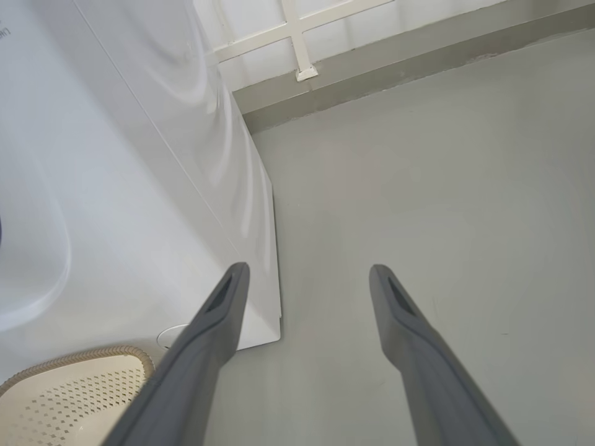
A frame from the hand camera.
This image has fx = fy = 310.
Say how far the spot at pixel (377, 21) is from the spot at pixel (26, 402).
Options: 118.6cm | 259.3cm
118.6cm

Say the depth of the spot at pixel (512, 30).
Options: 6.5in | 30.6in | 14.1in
30.6in

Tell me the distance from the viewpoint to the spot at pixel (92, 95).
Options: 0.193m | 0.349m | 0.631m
0.193m

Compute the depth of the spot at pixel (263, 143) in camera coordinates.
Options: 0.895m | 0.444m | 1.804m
0.895m

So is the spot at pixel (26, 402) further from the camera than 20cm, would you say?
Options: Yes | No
Yes

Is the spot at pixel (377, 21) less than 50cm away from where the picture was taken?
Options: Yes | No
No

